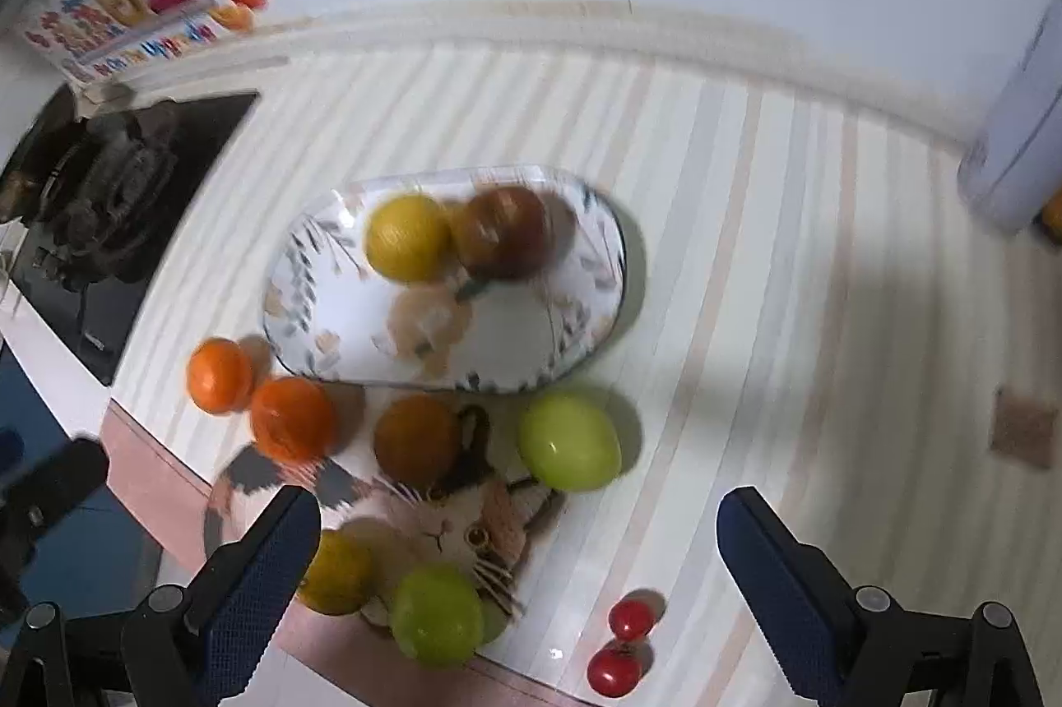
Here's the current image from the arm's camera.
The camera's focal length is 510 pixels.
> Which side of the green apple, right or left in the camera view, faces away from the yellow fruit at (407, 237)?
right
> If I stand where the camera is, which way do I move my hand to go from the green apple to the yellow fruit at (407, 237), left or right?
left
